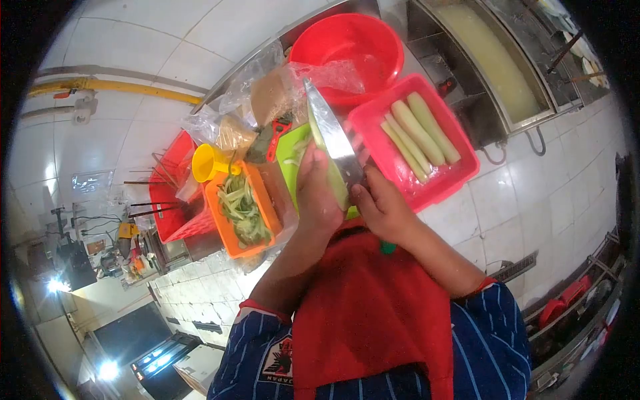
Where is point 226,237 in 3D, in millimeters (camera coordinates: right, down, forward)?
(-358, 112, 714)

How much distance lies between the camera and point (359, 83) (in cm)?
52.4

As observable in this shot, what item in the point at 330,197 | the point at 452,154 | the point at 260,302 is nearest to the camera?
the point at 330,197

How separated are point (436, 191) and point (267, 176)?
1.762 ft

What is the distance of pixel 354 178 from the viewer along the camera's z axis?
0.939ft

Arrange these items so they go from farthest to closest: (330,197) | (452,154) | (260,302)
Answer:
(452,154) → (260,302) → (330,197)

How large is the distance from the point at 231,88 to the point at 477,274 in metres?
0.80

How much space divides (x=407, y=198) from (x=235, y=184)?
1.735ft

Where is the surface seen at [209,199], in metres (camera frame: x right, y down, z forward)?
(-0.424, -0.033, 0.695)

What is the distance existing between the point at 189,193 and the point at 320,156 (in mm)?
928

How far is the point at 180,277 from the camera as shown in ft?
9.32

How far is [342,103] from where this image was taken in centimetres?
55.5

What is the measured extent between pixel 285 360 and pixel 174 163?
1156 mm

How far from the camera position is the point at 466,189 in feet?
3.75

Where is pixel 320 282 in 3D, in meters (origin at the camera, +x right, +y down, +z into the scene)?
(0.000, 0.117, 0.308)

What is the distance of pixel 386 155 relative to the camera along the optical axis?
20.92 inches

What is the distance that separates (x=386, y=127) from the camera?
0.51m

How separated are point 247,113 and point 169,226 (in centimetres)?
92.7

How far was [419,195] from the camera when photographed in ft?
1.66

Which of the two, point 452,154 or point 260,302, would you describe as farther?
point 452,154

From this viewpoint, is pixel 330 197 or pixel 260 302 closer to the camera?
pixel 330 197

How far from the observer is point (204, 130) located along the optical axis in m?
0.58
